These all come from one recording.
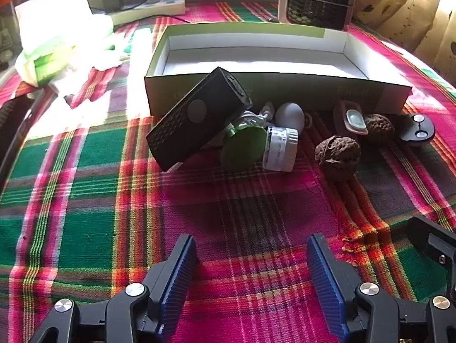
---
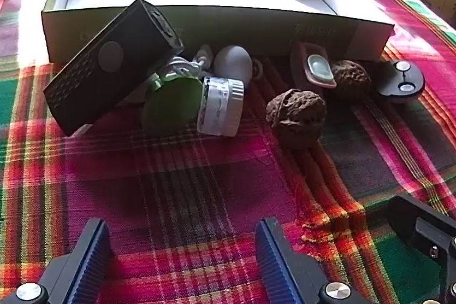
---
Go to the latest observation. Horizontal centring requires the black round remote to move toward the left.
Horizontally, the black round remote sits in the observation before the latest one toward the right.
